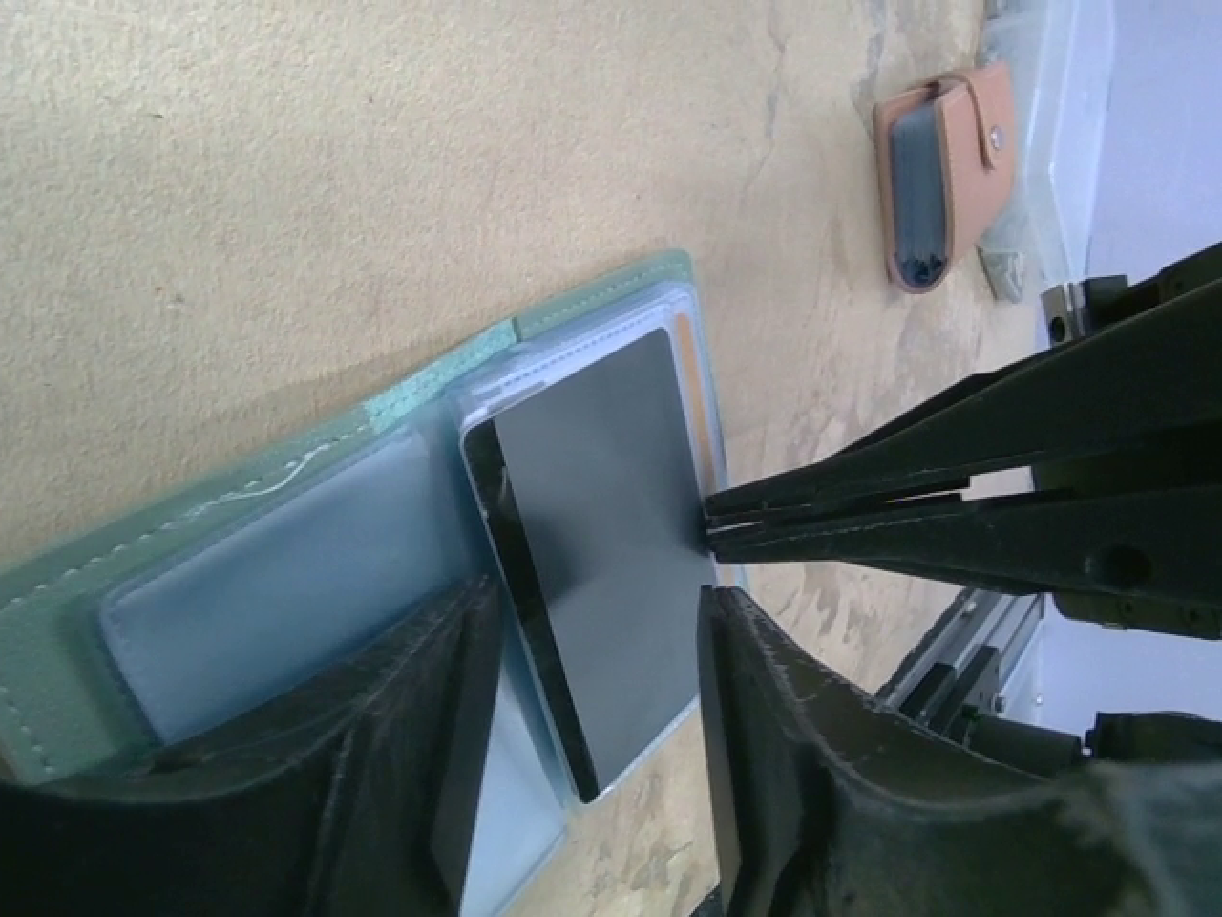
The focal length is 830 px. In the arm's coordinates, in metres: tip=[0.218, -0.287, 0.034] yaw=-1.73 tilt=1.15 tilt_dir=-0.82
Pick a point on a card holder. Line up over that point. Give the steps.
Card holder: pixel (946, 128)
Where the gripper would land: (546, 590)
Gap right in the image ≈ 0.197 m
Gap up in the image ≈ 0.143 m
Image right, in the arm's axes = (cos(yaw), sin(yaw)) = (cos(-1.73), sin(-1.73)) = (-0.159, -0.987)
Image up, in the arm's axes = (-sin(yaw), cos(yaw)) = (0.987, -0.159)
Move = gap right × image right + gap up × image up = 0.197 × (-0.159, -0.987) + 0.143 × (0.987, -0.159) = (0.110, -0.217) m
Goal = tip + move = (0.218, -0.287) + (0.110, -0.217) = (0.328, -0.504) m
Distance to move = √(0.110² + (-0.217)²) = 0.243 m
Lined up before the move (within 0.02 m)? 0.243 ≥ 0.02, so no
